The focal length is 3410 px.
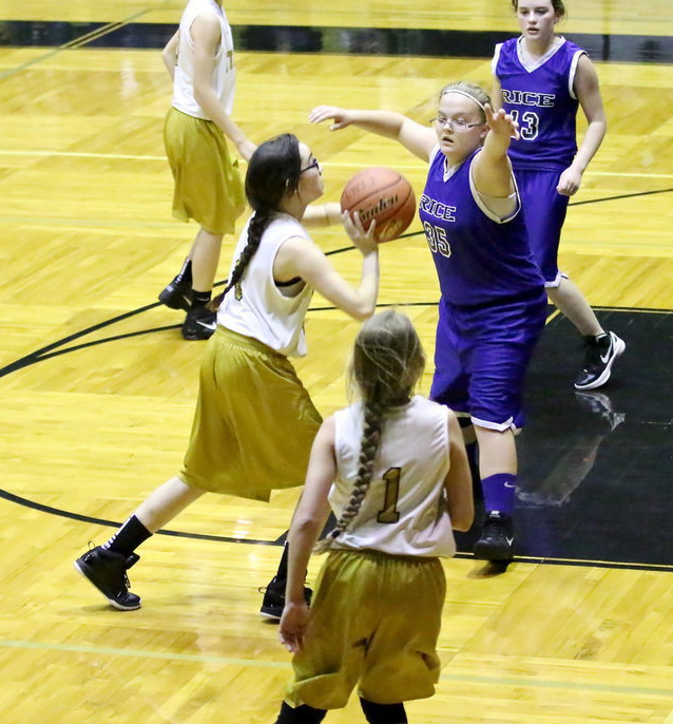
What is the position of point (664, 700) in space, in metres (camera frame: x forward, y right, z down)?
(9.05, 0.87, 0.90)

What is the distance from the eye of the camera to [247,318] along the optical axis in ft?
31.5

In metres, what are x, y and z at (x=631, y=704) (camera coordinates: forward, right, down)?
(9.03, 0.78, 0.90)

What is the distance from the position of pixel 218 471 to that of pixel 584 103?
382 cm

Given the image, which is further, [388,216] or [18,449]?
[18,449]

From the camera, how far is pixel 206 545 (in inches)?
440

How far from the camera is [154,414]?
530 inches

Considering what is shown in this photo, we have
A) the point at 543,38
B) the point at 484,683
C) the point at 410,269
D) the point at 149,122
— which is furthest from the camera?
the point at 149,122

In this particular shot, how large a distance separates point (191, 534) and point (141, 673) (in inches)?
72.3

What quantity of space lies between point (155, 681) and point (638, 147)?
1180 cm

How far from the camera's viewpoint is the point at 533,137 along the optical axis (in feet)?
43.8

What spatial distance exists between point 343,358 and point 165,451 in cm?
182

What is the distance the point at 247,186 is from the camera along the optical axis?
9512 mm

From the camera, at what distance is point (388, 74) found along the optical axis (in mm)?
24819

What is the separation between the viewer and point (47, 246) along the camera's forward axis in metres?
17.7

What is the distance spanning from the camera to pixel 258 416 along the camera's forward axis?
9.62m

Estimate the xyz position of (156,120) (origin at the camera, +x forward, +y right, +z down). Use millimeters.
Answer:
(22735, -1199, -1606)

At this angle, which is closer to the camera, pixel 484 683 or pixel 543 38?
pixel 484 683

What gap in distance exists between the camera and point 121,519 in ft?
37.8

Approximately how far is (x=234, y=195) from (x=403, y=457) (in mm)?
7909

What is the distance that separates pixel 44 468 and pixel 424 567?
5048mm

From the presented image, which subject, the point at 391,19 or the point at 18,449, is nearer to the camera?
the point at 18,449

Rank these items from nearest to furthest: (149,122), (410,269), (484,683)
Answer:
(484,683), (410,269), (149,122)
